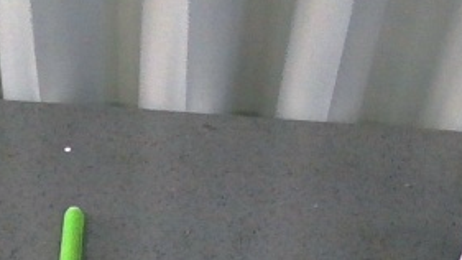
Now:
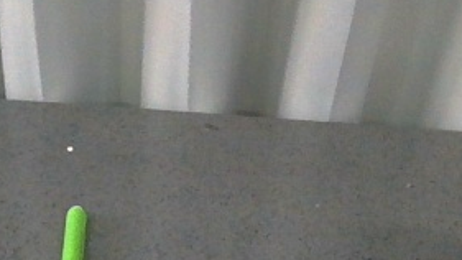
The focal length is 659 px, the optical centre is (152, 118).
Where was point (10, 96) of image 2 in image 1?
[7, 96]
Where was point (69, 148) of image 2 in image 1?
[67, 149]
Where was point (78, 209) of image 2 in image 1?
[75, 210]
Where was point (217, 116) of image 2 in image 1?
[215, 116]
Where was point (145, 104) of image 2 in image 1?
[143, 105]
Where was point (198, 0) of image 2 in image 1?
[195, 1]
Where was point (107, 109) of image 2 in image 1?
[105, 110]
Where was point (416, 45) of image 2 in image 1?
[414, 45]
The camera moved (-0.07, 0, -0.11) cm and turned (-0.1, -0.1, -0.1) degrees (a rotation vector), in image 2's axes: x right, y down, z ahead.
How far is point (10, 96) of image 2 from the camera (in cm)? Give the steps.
Match in image 1: (7, 96)
Lens distortion: small
With the camera's turn undone = (7, 96) rotated by (0.1, 0.1, 0.1) degrees = (8, 95)
Shift in x = 8 - 10 = -2 px, too small to triangulate
Depth ~ 70.2 cm
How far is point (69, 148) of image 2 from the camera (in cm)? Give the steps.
Match in image 1: (67, 149)
Lens distortion: small
With the camera's turn undone = (67, 149) rotated by (0.1, 0.1, 0.1) degrees = (68, 148)
Shift in x = 68 - 69 = -1 px, too small to triangulate
Depth ~ 61.9 cm
